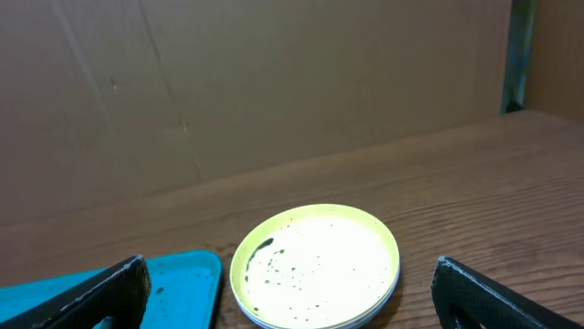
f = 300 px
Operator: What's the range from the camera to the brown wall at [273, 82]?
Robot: ~0.568 m
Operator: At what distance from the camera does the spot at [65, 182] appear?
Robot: ~0.622 m
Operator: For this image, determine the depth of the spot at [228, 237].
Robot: ~0.439 m
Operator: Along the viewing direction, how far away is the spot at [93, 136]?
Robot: ~0.587 m
